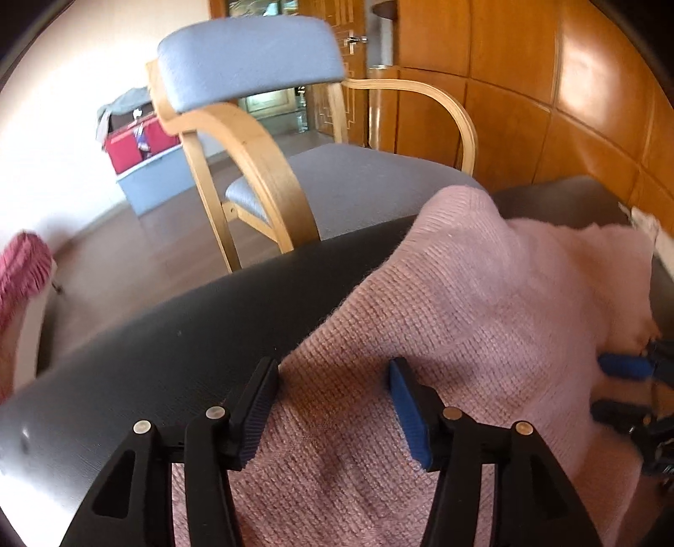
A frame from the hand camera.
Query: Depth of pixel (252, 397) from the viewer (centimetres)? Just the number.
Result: 8.4
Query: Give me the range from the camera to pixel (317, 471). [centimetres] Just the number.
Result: 9.7
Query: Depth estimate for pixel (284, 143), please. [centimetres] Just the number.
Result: 197.3
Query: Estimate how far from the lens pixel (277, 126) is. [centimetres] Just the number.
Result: 227.3
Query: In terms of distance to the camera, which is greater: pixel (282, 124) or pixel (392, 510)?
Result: pixel (282, 124)
